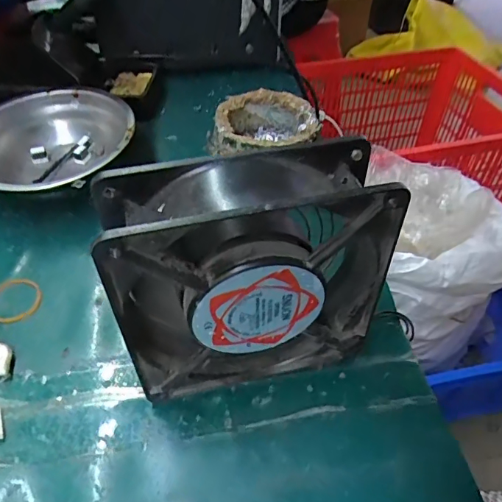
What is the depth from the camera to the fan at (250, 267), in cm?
20.9
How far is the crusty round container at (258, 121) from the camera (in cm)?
36.4
